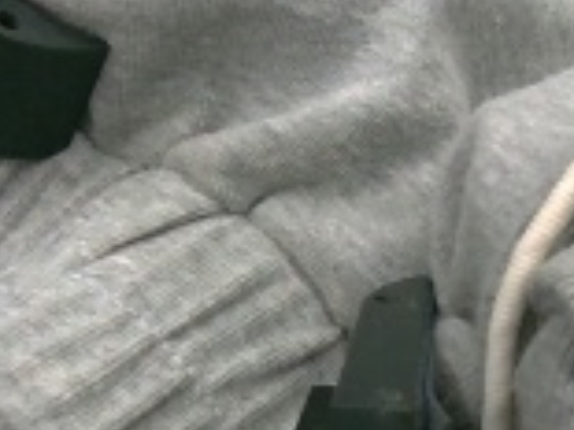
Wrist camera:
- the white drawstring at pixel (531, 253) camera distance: 7.3 cm.
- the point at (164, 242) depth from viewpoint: 10.2 cm.
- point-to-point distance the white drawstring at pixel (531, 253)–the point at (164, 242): 4.7 cm.
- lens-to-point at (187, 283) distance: 9.9 cm.
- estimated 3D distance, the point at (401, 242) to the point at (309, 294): 1.3 cm.
